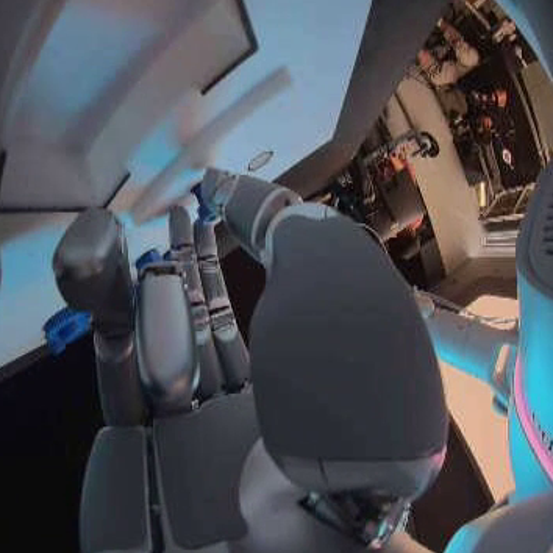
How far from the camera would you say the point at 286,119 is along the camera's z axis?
129 millimetres

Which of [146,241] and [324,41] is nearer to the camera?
[324,41]

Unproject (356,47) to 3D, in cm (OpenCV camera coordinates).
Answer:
(5.1, -11.0, 9.3)

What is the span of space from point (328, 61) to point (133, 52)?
0.108 meters

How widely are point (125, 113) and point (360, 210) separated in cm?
63.0

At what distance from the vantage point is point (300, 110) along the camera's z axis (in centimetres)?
12.8

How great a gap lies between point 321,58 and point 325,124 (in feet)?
0.322

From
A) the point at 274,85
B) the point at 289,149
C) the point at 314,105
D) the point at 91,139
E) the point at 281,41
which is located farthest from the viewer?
the point at 289,149

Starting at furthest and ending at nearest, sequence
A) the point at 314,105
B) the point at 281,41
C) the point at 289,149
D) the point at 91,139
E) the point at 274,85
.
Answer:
the point at 289,149, the point at 314,105, the point at 274,85, the point at 281,41, the point at 91,139

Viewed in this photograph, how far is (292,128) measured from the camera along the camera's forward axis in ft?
0.484

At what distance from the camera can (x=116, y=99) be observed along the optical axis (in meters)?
0.034

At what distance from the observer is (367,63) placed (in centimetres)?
11.6

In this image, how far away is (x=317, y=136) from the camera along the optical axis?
0.660 feet

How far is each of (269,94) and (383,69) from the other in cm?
12.8

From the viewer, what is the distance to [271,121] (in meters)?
0.118

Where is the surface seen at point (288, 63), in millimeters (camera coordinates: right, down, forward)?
(7, -80, 80)

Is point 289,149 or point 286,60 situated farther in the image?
point 289,149

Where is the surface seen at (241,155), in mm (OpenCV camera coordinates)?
(-23, -65, 130)

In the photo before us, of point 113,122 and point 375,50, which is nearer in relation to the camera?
point 113,122

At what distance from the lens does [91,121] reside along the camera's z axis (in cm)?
3.3

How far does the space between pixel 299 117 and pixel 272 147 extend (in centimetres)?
2.9

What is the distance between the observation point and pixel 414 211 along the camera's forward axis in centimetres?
121.7
